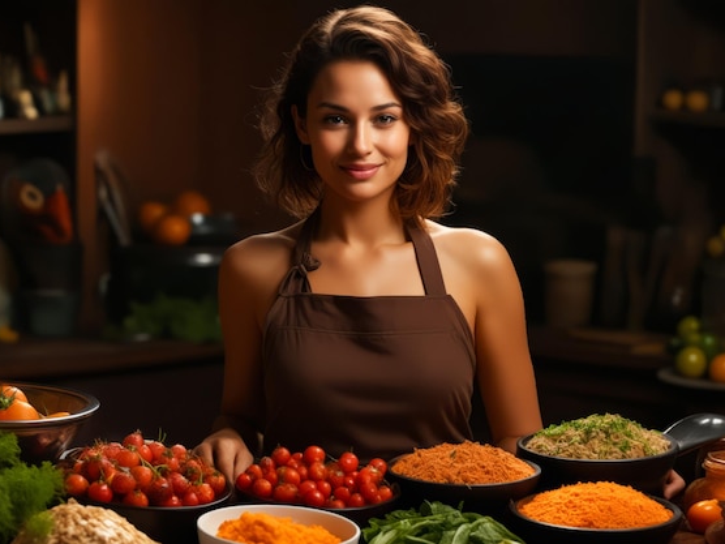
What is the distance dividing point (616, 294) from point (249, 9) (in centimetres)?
174

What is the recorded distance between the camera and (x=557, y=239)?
4912mm

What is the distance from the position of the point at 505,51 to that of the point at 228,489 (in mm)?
3087

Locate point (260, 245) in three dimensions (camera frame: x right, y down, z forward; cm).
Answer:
(-21, -5, 282)

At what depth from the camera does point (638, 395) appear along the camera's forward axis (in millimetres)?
4512

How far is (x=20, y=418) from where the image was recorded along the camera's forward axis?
6.95 feet

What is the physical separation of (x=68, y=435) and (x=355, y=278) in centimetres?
74

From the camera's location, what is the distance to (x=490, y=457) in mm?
2156

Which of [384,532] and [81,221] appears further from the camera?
[81,221]

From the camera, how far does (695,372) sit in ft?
14.3

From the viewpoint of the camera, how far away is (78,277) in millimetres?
4824

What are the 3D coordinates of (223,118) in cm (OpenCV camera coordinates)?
(-53, -59, 532)

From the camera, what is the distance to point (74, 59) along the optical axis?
482cm

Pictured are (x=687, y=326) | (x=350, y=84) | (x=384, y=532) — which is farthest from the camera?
(x=687, y=326)

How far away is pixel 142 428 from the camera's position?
470 centimetres

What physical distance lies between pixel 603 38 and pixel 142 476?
311cm

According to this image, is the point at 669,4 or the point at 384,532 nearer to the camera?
the point at 384,532

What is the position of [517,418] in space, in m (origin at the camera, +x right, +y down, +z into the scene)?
(0.31, 0.29, 2.79)

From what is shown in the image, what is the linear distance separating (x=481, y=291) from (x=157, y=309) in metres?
2.31

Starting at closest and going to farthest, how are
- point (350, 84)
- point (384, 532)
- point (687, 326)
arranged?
1. point (384, 532)
2. point (350, 84)
3. point (687, 326)

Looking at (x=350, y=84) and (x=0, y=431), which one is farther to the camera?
(x=350, y=84)

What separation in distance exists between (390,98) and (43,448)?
2.99ft

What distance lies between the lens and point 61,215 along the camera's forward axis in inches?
186
